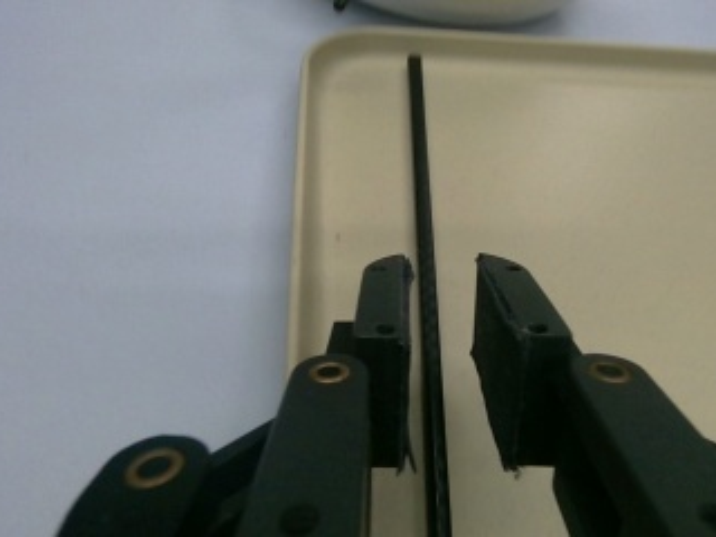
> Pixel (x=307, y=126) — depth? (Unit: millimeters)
approximately 175mm
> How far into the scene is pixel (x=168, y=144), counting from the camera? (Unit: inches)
approximately 7in
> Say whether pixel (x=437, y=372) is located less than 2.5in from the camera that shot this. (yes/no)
no
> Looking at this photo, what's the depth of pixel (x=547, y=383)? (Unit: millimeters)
approximately 69mm
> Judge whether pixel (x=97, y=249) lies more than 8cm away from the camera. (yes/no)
yes
